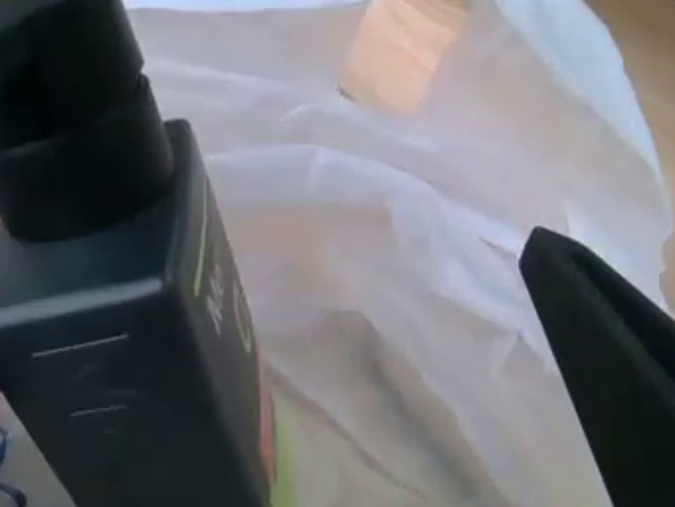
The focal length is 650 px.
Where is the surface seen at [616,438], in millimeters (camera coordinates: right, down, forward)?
(39, 26, 98)

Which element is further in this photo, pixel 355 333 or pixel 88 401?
pixel 355 333

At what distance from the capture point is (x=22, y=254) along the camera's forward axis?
8.4cm

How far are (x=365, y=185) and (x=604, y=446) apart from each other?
0.138m

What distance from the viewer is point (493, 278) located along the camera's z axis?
0.224 metres

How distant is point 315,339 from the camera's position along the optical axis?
238mm

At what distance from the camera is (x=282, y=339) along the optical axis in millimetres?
235

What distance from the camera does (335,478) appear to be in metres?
0.205

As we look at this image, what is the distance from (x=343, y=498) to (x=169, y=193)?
0.460 feet

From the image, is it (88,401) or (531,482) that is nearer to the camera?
(88,401)

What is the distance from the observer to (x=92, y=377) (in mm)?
82

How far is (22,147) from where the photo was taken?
77 mm

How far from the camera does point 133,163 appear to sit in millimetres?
85

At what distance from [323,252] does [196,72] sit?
76 millimetres

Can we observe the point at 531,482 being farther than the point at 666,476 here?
Yes

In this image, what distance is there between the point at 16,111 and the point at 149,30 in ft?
0.469

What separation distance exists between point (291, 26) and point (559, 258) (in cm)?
12.0

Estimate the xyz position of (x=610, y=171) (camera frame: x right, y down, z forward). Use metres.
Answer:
(0.077, -0.023, 0.203)

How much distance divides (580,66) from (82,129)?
0.521 ft

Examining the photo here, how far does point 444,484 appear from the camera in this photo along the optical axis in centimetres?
22.2

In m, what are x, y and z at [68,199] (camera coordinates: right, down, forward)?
(-0.035, -0.007, 0.081)
